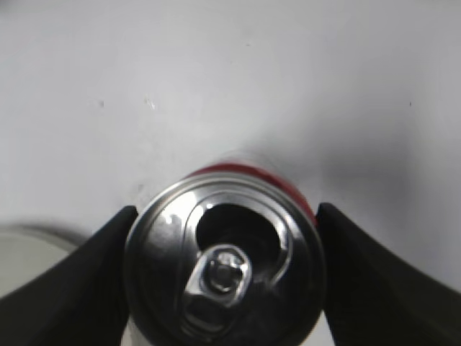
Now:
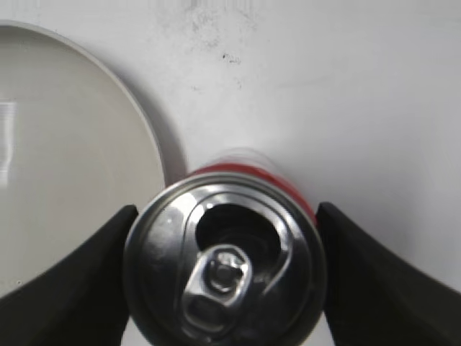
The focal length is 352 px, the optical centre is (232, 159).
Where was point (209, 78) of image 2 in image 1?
hidden
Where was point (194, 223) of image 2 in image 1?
moved
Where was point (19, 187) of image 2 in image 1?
out of view
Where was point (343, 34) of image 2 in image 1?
hidden
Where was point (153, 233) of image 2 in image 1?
moved
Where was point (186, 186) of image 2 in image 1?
moved
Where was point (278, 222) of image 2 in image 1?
moved
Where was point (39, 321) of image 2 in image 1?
on the gripper
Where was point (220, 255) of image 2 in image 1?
moved
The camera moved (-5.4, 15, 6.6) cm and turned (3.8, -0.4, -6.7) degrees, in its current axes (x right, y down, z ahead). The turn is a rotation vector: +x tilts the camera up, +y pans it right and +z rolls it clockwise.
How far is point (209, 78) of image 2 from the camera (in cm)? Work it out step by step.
Same point in image 1: hidden, so can't triangulate
Estimated depth ≈ 23.2 cm
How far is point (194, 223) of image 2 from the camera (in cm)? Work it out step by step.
Same point in image 1: it moved, so can't triangulate
Estimated depth ≈ 9.1 cm
